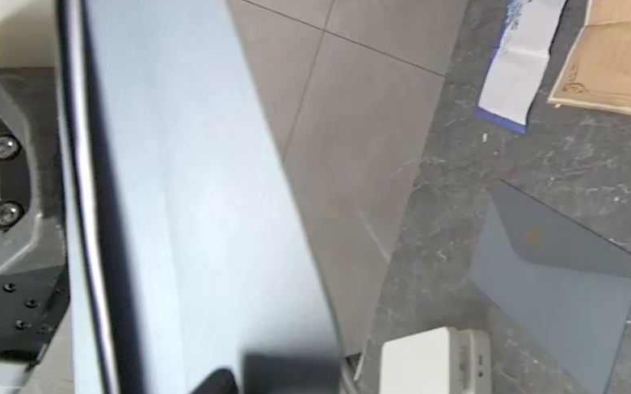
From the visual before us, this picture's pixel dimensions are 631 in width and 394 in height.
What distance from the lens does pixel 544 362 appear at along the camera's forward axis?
1.602 feet

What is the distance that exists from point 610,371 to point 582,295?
0.06 metres

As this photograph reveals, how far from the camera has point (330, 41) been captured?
2.554ft

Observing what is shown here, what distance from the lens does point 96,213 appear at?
0.467 feet

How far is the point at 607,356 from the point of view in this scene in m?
0.42

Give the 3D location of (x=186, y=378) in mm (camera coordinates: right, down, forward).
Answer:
(-22, 30, 122)

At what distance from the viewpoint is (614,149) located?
0.44 meters

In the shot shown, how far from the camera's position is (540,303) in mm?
503

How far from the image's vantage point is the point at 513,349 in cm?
53.2

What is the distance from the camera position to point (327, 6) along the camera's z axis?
0.76m

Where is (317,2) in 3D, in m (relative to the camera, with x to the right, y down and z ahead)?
(0.002, -0.255, 0.760)

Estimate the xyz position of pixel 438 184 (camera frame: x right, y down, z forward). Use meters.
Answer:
(0.164, -0.015, 0.724)

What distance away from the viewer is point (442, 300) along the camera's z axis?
669mm
